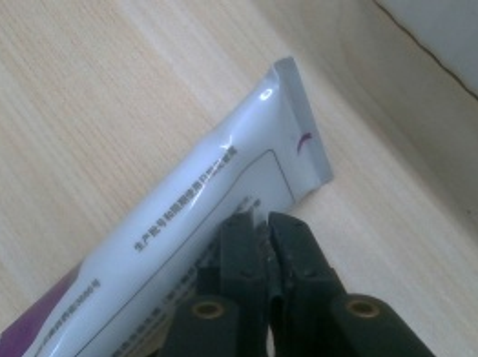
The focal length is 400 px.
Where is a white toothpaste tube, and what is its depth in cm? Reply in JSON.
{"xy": [254, 166], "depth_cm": 9.5}
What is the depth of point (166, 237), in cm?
8.8
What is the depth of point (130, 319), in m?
0.087
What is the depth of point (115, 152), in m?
0.129
